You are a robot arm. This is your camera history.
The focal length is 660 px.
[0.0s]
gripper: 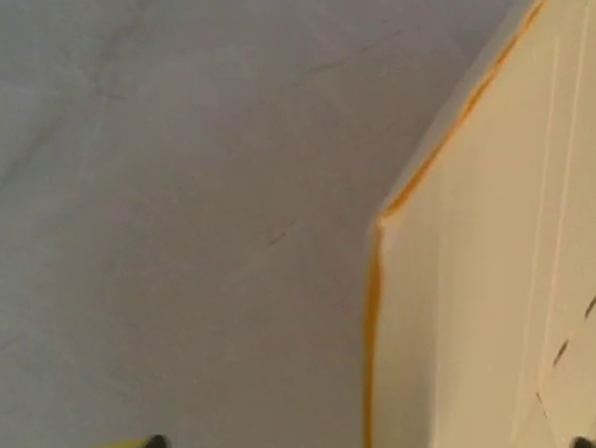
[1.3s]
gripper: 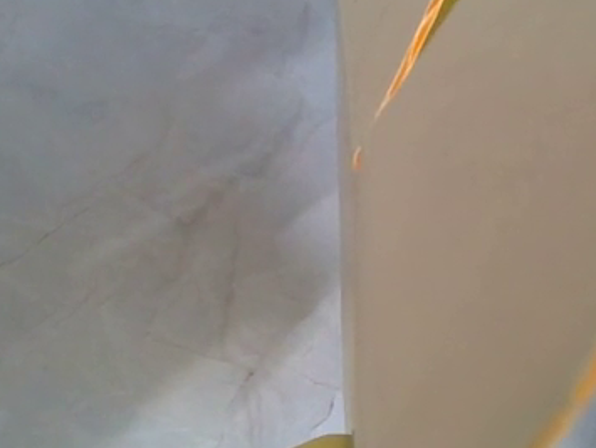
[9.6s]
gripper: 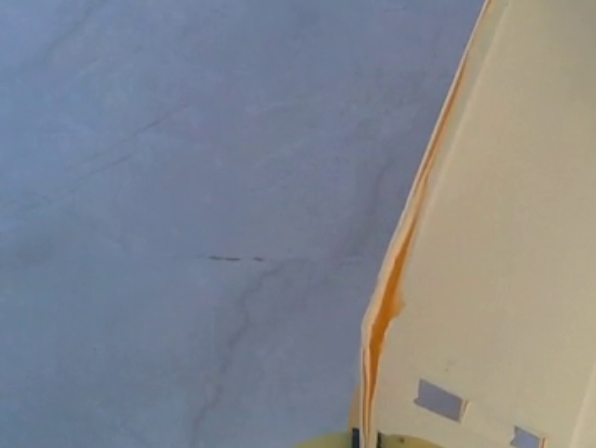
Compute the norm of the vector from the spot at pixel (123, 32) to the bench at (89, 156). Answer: About 54 mm
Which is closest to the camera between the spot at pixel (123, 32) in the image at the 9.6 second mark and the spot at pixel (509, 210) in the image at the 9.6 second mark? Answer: The spot at pixel (509, 210) in the image at the 9.6 second mark
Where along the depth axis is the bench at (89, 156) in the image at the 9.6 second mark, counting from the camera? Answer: About 237 mm
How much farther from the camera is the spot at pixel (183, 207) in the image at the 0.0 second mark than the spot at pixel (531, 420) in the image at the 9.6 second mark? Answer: 48 mm
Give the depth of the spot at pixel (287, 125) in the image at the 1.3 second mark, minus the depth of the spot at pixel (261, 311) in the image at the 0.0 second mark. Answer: 213 mm
